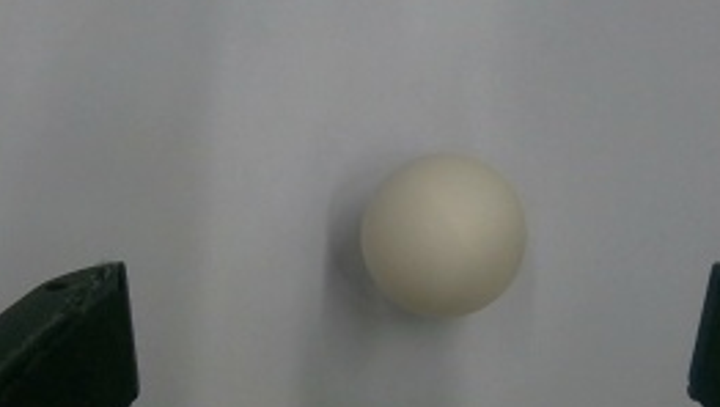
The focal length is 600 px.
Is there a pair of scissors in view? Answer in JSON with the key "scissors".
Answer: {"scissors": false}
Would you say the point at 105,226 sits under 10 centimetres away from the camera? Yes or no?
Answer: No
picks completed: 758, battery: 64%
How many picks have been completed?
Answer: 758 picks have been completed.
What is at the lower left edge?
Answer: It is a dark gripper finger.
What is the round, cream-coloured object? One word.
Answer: Ball
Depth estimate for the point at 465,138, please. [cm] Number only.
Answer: 17.6
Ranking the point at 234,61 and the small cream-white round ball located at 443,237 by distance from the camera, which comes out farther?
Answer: point at 234,61
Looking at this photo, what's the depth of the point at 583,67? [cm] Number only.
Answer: 18.2
